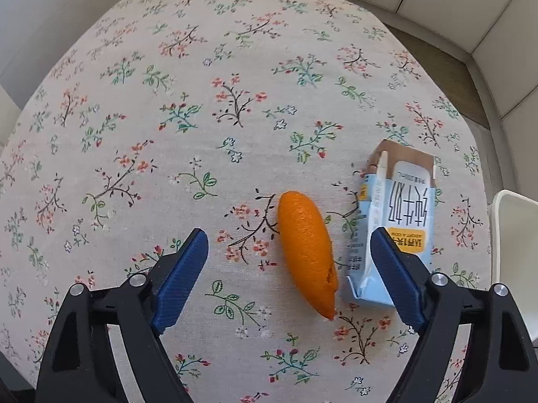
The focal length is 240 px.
How wide is the orange peel located at <306, 249> where the fingers would close on it (centimetres)? Roughly is fine.
3 centimeters
Of the carton located at <403, 211> and the worktop located at <214, 79>, which sits deeper in the scene?
the worktop
camera to the orange peel located at <306, 249> distance pls
Use centimetres. Roughly is fine.
13 centimeters
